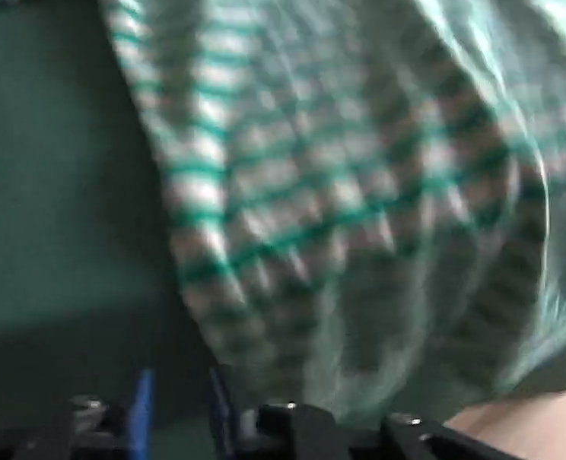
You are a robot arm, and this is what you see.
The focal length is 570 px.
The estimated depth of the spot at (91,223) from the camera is 0.213 metres.
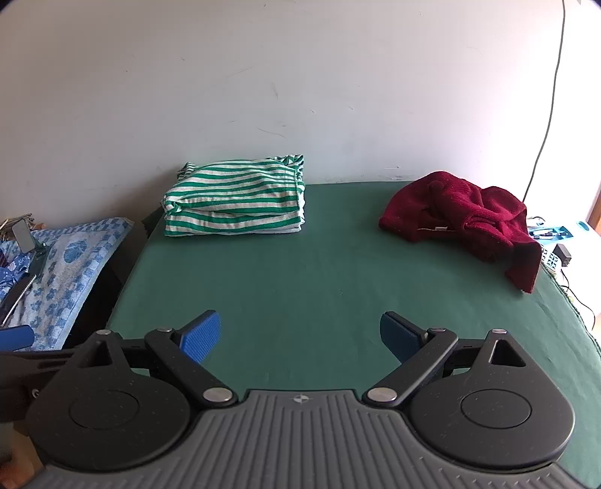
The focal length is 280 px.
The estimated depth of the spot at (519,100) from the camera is 0.528 metres.
